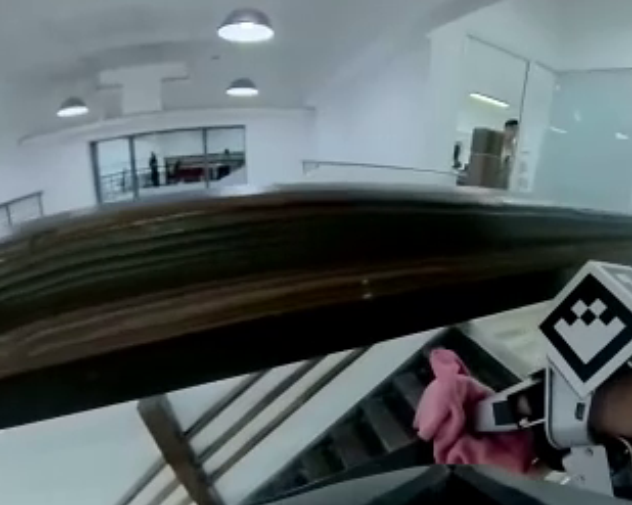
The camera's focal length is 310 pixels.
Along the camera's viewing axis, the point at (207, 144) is 24.5 feet out.
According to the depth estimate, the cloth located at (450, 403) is 0.8 feet from the camera.
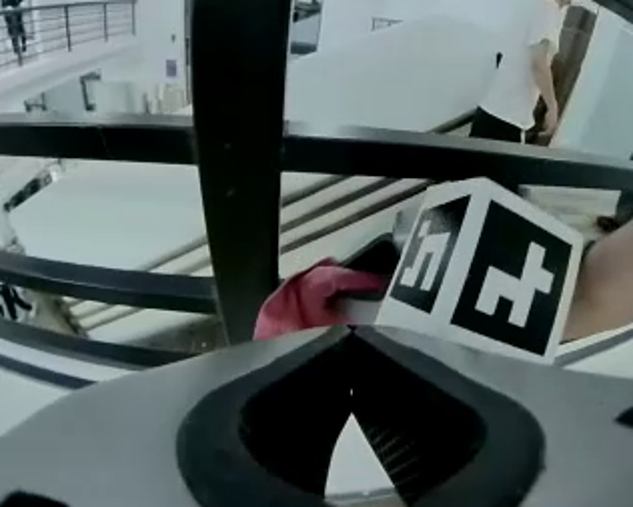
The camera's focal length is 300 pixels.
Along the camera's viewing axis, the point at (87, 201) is 6.8 feet out.
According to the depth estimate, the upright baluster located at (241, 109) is 0.6 feet from the camera.
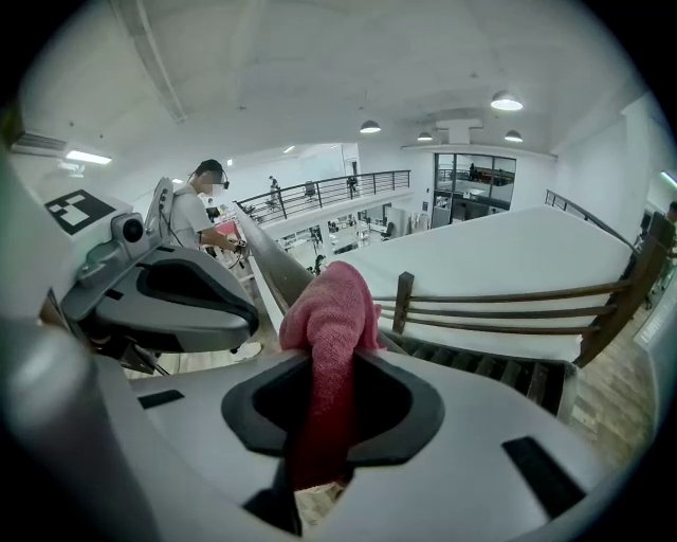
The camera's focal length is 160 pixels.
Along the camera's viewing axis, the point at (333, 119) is 12.4 feet out.
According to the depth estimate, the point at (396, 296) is 7.9 feet from the camera.
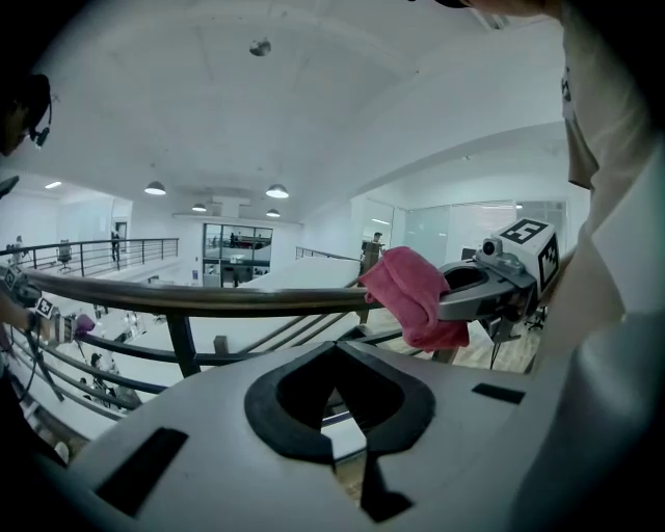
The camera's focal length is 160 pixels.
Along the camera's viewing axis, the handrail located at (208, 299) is 1.2 feet out.
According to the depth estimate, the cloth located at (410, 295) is 0.4 feet from the camera.
